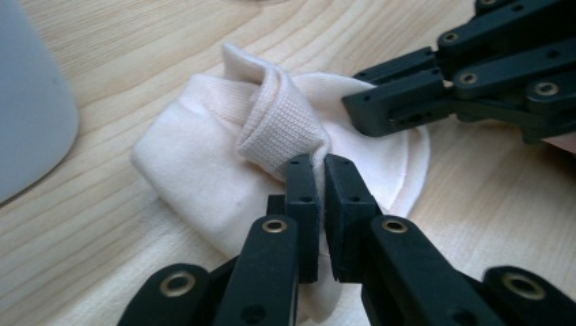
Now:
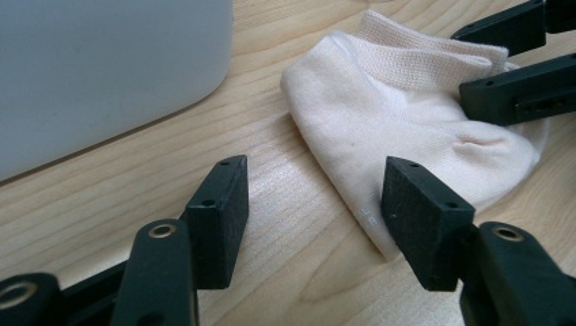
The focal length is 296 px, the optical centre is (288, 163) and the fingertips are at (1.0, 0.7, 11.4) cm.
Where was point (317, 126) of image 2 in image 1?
[189, 201]
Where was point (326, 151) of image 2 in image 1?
[204, 224]
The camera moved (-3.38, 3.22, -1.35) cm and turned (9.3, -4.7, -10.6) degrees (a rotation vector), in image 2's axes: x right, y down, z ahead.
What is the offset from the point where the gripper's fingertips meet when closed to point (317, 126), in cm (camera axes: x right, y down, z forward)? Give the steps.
Same point in image 1: (189, 201)
Lens distortion: small
With the camera's turn undone = (189, 201) rotated by (-9.3, 4.7, 10.6) degrees = (203, 232)
Shift in x = 203 - 317 = -114 px
Pixels from centre = 203 - 288 = -85 px
Depth = (focal length * move right - pixels from centre * move ahead) / shift = (296 * (-3.38) - (-85) * (-1.35)) / (-114) = (-1000.48 - 114.75) / (-114) = -1115.23 / (-114) = 9.8 cm
Right of the camera = (x - centre x) * depth / focal length = (317 - 288) * 9.8 / 296 = 1.0 cm
Down from the camera = (y - centre y) * depth / focal length = (126 - 163) * 9.8 / 296 = -1.2 cm
Offset = (right, down, depth) - fingertips = (1.0, -1.2, 9.8) - (1.0, 0.7, 11.4) = (0.0, -1.9, -1.6) cm
Would closing now pinch that exact spot? no
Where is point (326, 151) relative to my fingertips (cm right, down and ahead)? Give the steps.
Same point in image 1: (204, 224)
Lens distortion: small
With the camera's turn undone = (204, 224) rotated by (-9.3, 4.7, 10.6) degrees = (212, 259)
Shift in x = 212 - 326 = -114 px
Pixels from centre = 212 - 288 = -76 px
Depth = (focal length * move right - pixels from centre * move ahead) / shift = (296 * (-3.38) - (-76) * (-1.35)) / (-114) = (-1000.48 - 102.6) / (-114) = -1103.08 / (-114) = 9.7 cm
Right of the camera = (x - centre x) * depth / focal length = (326 - 288) * 9.7 / 296 = 1.2 cm
Down from the camera = (y - centre y) * depth / focal length = (151 - 163) * 9.7 / 296 = -0.4 cm
Offset = (right, down, depth) - fingertips = (1.2, -0.4, 9.7) - (1.0, 0.7, 11.4) = (0.2, -1.1, -1.7) cm
Would closing now pinch that exact spot? maybe
